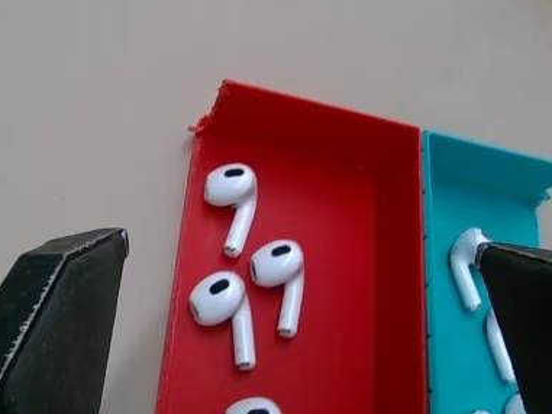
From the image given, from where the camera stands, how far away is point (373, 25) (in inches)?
9.94

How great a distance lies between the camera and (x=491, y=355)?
0.675 ft

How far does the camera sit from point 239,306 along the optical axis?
17.7cm

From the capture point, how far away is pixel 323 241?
0.663 ft

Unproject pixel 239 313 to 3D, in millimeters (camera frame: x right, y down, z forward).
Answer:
(-11, 33, 178)

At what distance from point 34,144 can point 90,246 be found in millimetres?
119

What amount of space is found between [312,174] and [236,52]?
0.191 feet

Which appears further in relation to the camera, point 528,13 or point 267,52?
point 528,13

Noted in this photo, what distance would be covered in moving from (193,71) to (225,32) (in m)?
0.024

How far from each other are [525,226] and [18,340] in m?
0.214

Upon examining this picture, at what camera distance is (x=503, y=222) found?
229mm

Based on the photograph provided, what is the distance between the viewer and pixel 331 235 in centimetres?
20.4

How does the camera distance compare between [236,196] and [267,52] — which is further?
[267,52]

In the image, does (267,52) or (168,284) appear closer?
(168,284)

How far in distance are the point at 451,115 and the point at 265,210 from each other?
3.88 inches

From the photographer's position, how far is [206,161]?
20.0 centimetres

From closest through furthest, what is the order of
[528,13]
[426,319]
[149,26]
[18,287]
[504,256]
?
[18,287] → [504,256] → [426,319] → [149,26] → [528,13]

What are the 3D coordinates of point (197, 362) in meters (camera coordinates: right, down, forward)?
(-0.024, 0.048, 0.173)

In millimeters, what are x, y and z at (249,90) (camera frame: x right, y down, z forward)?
(-8, -37, 183)

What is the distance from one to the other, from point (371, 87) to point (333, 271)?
0.084m

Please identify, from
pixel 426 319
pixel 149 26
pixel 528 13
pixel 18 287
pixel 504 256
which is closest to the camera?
pixel 18 287

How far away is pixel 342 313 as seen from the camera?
19.4 centimetres

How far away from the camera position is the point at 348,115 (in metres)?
0.192
